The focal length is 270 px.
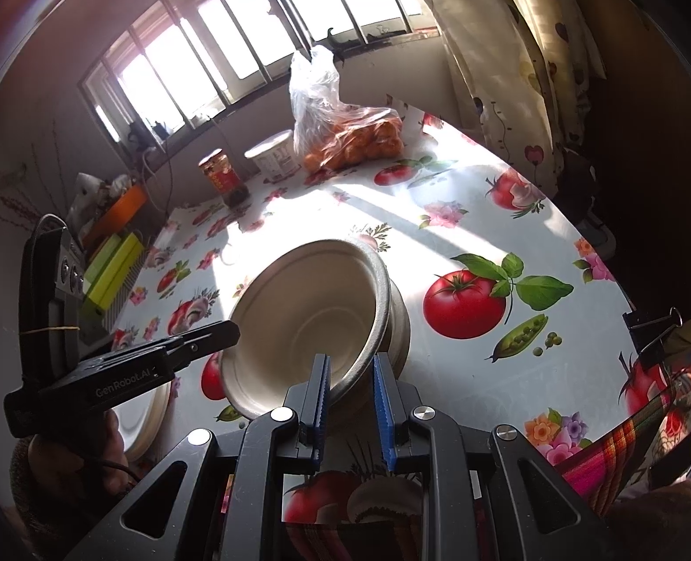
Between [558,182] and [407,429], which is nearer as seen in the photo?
[407,429]

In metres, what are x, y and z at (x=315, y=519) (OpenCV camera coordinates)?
(-0.021, 0.158, 0.127)

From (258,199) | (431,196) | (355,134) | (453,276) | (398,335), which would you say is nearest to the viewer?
(398,335)

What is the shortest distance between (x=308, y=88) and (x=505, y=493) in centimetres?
46.0

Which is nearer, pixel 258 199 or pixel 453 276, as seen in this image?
pixel 453 276

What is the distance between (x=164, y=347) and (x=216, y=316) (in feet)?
0.73

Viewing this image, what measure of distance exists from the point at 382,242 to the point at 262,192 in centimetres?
38.4

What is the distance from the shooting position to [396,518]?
0.11 meters

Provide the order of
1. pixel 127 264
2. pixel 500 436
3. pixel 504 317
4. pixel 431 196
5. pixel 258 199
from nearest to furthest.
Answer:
pixel 500 436 → pixel 504 317 → pixel 431 196 → pixel 258 199 → pixel 127 264

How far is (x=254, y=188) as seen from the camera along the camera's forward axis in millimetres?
611

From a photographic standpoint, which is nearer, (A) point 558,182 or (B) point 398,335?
(B) point 398,335

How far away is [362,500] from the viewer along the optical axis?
0.13 meters

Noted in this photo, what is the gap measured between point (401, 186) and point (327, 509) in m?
0.37

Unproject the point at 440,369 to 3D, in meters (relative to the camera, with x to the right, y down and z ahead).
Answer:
(0.067, 0.063, 0.176)

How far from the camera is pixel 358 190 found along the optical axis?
15.29 inches

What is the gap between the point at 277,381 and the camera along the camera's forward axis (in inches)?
6.94

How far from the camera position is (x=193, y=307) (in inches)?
14.41

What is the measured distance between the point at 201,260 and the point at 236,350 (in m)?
0.36

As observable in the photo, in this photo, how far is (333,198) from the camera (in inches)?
15.87

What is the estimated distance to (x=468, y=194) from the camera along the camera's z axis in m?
0.29

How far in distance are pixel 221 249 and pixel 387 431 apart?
461 millimetres

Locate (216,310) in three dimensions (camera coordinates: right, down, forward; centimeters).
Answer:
(-17.3, 3.9, 33.3)

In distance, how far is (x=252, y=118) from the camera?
25.28 inches
